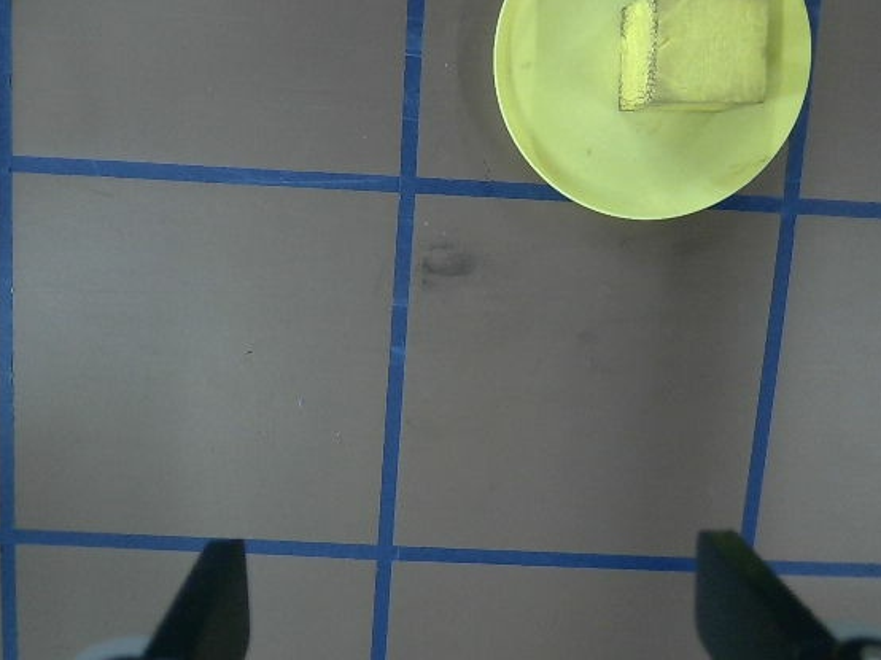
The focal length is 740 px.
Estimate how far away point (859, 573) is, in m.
0.492
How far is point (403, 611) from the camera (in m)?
0.488
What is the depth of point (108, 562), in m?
0.478
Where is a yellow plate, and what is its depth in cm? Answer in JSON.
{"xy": [641, 166], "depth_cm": 44.8}
